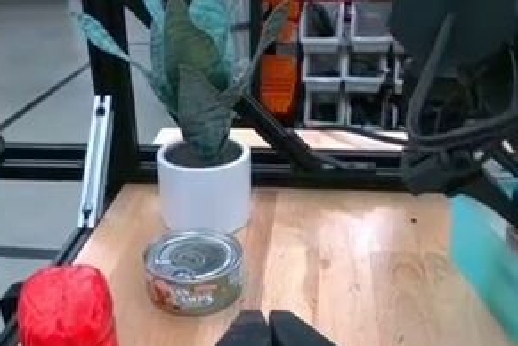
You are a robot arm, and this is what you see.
[request] gripper aperture needed for the tin can at (194, 259)?
Options: 3.0 inches | 6.2 inches
[reply] 3.0 inches
[request] I'm trying to figure out if the red pepper or the tin can at (194, 259) is closer to the camera. Which?
Options: the tin can | the red pepper
[reply] the red pepper
